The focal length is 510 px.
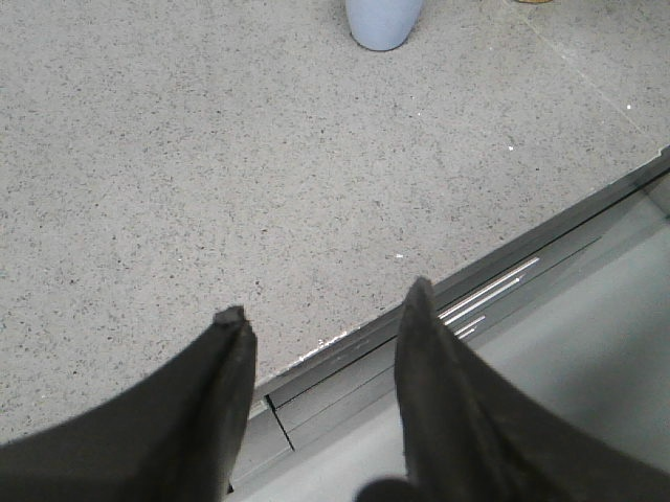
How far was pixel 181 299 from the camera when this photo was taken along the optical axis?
0.358 m

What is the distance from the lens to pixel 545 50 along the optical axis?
47.5 centimetres

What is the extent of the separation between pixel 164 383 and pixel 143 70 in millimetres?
432

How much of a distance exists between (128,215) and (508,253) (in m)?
0.290

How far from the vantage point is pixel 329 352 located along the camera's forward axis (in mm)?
355

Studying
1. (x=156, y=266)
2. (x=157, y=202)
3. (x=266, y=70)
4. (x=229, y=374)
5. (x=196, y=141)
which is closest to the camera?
(x=229, y=374)

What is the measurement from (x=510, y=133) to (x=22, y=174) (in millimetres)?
392

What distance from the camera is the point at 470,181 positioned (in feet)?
1.335

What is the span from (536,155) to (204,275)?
0.278 metres

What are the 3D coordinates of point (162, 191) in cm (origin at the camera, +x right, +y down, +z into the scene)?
(-13.4, -2.8, 39.8)

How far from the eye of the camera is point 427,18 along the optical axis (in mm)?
492

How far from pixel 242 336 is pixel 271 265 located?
0.871 feet

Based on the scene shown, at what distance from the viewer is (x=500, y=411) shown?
0.077 meters

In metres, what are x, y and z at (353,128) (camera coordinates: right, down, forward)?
(0.015, -0.084, 0.431)

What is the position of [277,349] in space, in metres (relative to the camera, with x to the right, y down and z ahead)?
(-0.039, 0.082, 0.343)

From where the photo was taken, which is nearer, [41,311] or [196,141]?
[41,311]

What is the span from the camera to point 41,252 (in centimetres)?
37.2

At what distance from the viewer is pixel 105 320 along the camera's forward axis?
35.0 centimetres

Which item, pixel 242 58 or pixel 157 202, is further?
pixel 242 58

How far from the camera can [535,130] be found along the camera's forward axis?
43.2cm

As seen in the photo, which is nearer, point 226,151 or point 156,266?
point 156,266

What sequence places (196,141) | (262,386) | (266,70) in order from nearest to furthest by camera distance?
(262,386) → (196,141) → (266,70)
